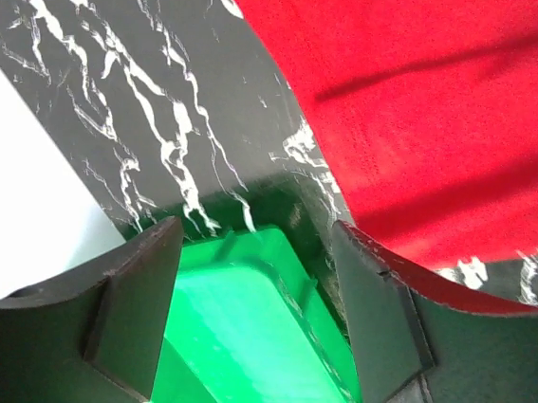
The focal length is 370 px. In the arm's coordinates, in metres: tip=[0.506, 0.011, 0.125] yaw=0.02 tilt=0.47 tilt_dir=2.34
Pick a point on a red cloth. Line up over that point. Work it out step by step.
Red cloth: pixel (418, 57)
Where the gripper would land: (311, 133)
Gap right in the picture ≈ 0.053 m
Gap up in the picture ≈ 0.052 m
Picture right, in the arm's axes = (cos(yaw), sin(yaw)) = (cos(0.02), sin(0.02)) = (1.000, 0.020)
Picture up, in the arm's axes = (-sin(yaw), cos(yaw)) = (-0.020, 1.000)
Move = gap right · picture right + gap up · picture up = 0.053 · (1.000, 0.020) + 0.052 · (-0.020, 1.000) = (0.052, 0.053) m
Target = tip + move = (0.506, 0.011) + (0.052, 0.053) = (0.558, 0.064) m
Distance to move = √(0.052² + 0.053²) = 0.074 m
Lined up before the move (within 0.02 m)? 0.074 ≥ 0.02, so no
